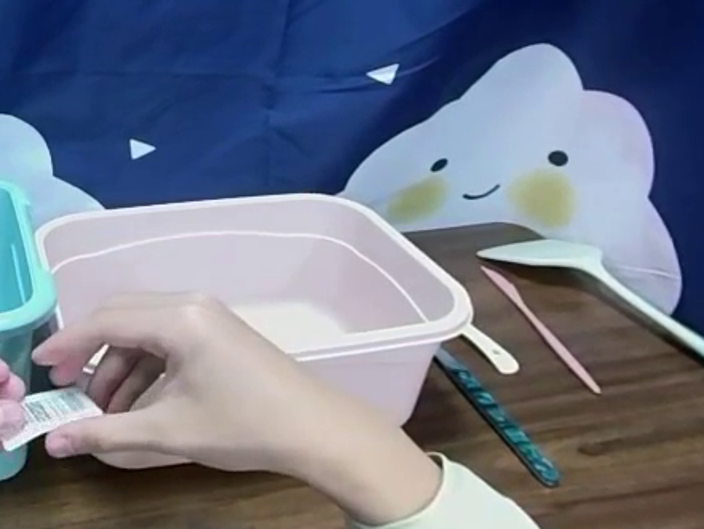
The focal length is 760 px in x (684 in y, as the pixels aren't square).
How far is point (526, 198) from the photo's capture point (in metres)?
0.929

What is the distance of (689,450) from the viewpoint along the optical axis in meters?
0.671

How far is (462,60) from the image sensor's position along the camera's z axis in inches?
28.94

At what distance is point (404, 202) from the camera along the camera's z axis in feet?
2.867

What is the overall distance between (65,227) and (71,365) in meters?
0.220

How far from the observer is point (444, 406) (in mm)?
664

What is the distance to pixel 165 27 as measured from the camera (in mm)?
624

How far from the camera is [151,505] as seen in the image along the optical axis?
518 mm

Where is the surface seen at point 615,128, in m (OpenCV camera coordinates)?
(0.235, -0.145, 0.816)

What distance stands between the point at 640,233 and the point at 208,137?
0.410m

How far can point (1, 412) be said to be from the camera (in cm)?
33.3

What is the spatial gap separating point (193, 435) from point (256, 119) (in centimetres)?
43.1

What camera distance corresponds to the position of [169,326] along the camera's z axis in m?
0.339

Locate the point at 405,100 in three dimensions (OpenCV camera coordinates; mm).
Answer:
(49, -166, 731)

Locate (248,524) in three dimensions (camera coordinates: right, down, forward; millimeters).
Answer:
(-67, 182, 525)
